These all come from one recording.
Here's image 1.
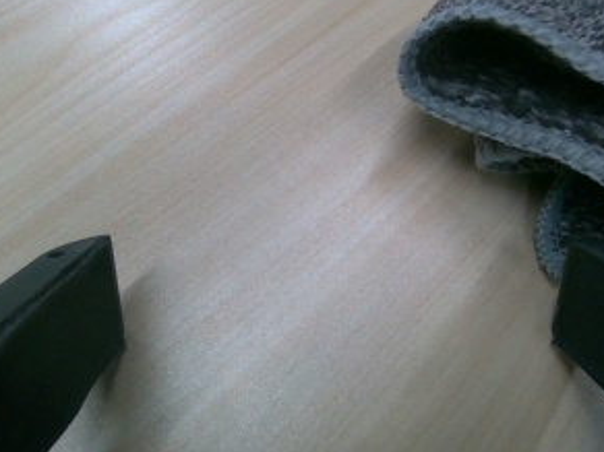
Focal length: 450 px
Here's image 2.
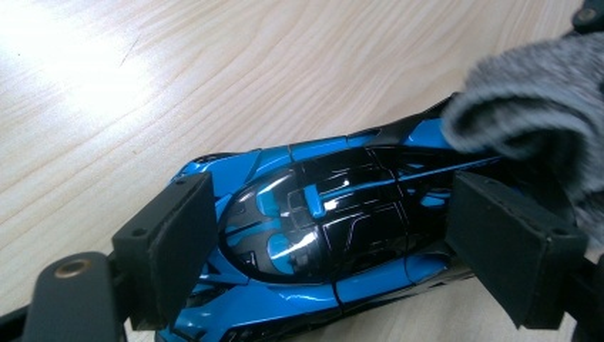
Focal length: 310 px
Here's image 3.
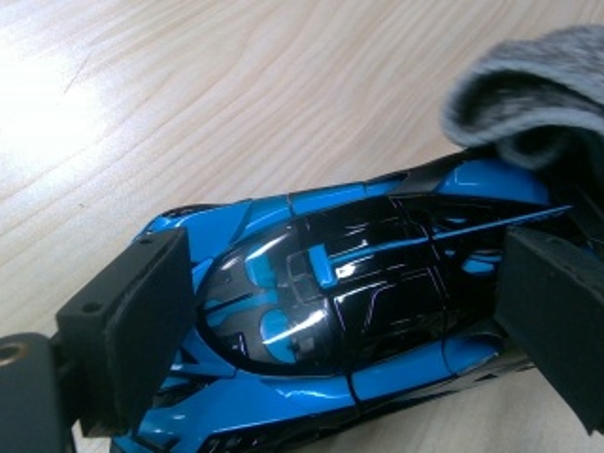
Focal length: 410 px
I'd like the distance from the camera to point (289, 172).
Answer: ~16.1 cm
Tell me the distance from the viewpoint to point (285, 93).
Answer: ~19.0 cm
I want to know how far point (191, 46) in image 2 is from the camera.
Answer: ~19.2 cm
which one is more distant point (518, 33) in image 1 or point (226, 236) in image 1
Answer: point (226, 236) in image 1
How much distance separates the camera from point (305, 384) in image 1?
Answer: ~9.6 cm
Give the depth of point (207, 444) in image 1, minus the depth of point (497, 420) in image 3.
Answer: -2.3 cm
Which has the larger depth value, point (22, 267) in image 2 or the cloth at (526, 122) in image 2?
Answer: point (22, 267) in image 2
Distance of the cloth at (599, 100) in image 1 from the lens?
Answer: ~9.1 cm
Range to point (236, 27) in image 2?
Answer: ~20.6 cm
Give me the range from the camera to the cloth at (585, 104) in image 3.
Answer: ~10.8 cm
